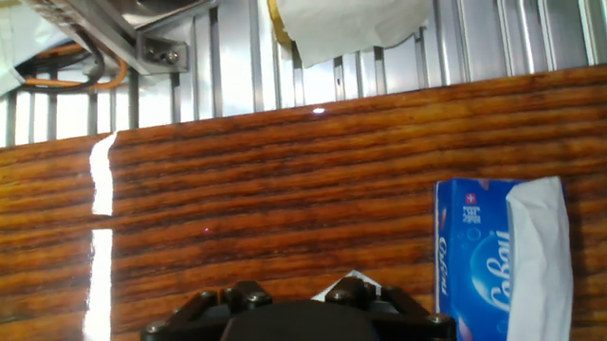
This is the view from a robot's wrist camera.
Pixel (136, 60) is 3.6 centimeters above the table.
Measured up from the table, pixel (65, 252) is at 0.0 centimeters.
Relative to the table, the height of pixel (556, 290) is 5.6 centimeters.
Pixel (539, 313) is 5.7 centimeters above the table.
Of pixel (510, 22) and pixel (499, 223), pixel (499, 223) is higher.
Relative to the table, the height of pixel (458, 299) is 4.7 centimeters.
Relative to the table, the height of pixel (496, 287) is 5.0 centimeters.
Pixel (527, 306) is 5.7 centimeters above the table.
